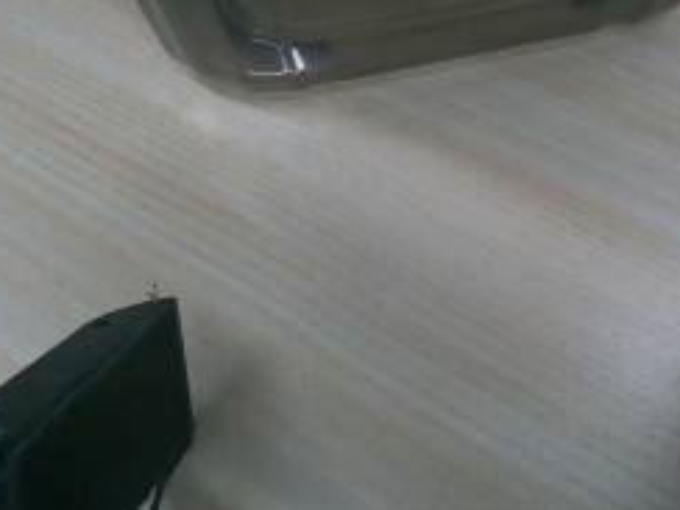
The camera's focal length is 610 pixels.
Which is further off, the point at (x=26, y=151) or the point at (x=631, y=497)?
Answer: The point at (x=26, y=151).
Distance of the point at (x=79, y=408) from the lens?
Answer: 0.065 metres.
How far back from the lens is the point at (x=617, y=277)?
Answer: 0.105 metres.
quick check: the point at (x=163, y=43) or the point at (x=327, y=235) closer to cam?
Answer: The point at (x=327, y=235).
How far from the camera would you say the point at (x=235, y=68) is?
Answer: 0.131 metres.
